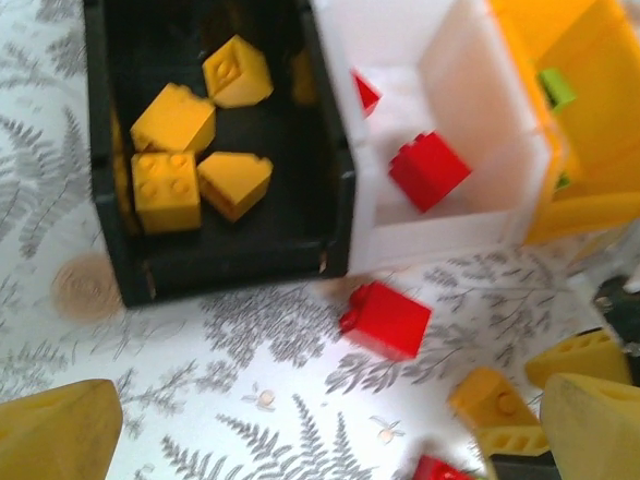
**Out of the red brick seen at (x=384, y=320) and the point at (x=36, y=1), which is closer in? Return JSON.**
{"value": "red brick seen at (x=384, y=320)"}

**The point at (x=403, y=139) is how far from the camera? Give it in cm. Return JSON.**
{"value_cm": 32.0}

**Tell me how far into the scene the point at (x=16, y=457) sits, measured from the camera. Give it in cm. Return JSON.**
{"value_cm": 6.5}

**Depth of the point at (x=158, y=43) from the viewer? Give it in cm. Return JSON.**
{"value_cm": 27.0}

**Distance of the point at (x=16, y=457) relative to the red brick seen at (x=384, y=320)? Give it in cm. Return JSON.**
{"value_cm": 19.2}

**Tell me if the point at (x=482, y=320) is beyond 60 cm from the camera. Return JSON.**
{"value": false}

